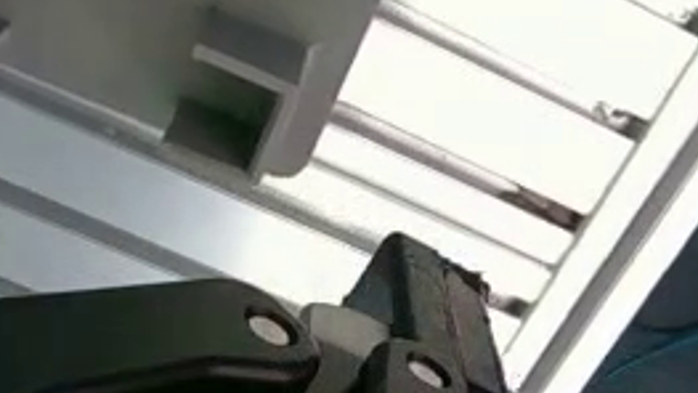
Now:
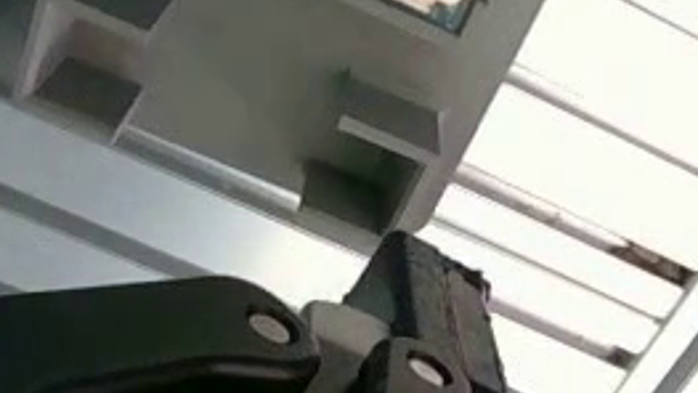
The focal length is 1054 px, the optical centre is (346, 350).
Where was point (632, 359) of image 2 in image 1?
[527, 309]
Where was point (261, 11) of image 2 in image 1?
out of view
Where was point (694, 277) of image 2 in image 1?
[583, 222]
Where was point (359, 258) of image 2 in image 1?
[242, 203]
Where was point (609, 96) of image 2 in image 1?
[485, 32]
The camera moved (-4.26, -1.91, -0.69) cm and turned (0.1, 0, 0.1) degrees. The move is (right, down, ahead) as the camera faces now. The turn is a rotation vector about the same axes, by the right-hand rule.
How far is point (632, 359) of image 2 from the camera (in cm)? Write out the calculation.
Same point in image 1: (527, 309)
Lens distortion: small
With the camera's turn undone = (527, 309) rotated by (-0.1, 0, -0.1) degrees = (527, 311)
Parallax in x = 527 − 632 = -105 px
Pixels from centre = 527 − 346 = 181 px
Depth = (focal length × move right − pixels from centre × move ahead) ÷ parallax = (1054 × (-4.26) − 181 × (-0.69)) ÷ (-105) = (-4490.04 − (-124.89)) ÷ (-105) = -4365.15 ÷ (-105) = 41.6 cm
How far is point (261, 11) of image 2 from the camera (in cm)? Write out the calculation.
Same point in image 1: out of view, so can't triangulate
Depth ≈ 33.5 cm
